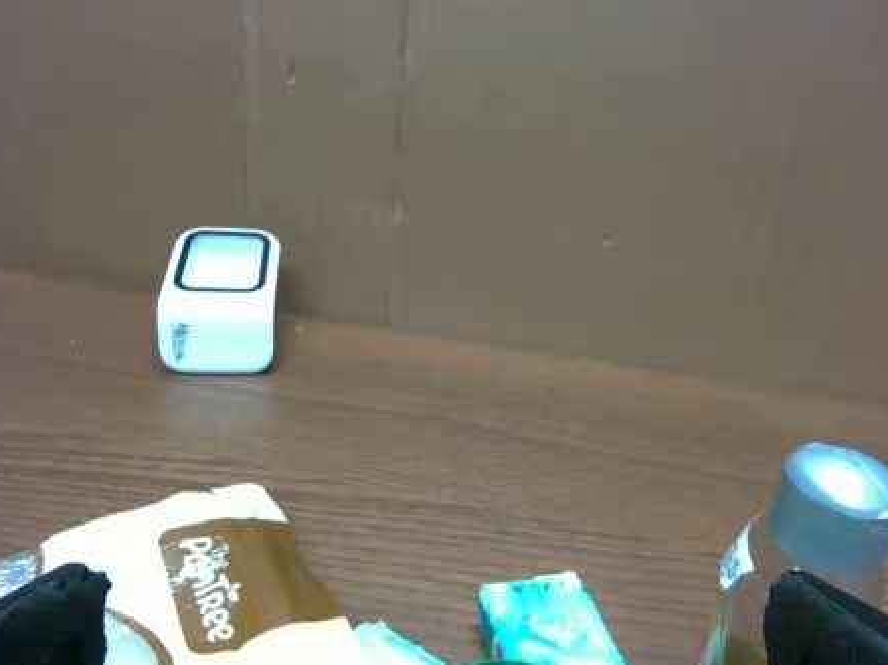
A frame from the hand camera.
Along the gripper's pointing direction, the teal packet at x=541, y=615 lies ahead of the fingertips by 150 mm.
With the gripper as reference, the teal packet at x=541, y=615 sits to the right.
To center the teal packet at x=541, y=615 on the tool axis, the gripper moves 40 mm right and 157 mm down.
